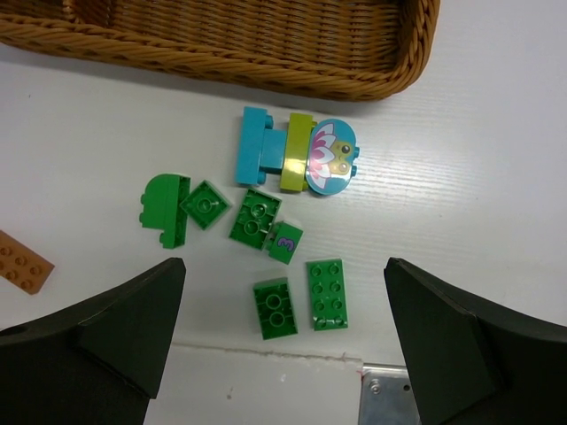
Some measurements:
Is the lime brick located at (297, 152) offset to the left relative to the end effector? Answer: nope
Please indicate whether the cyan brick located at (257, 158) is to the left or right of the robot's gripper in the image. Answer: left
